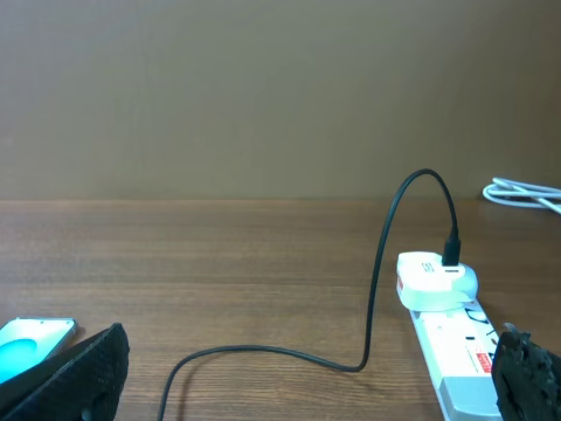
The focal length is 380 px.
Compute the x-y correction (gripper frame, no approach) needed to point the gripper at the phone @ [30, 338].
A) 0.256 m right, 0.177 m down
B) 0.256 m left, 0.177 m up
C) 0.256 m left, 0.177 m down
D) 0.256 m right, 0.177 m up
C
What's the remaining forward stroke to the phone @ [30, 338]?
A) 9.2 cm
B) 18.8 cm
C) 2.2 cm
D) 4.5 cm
B
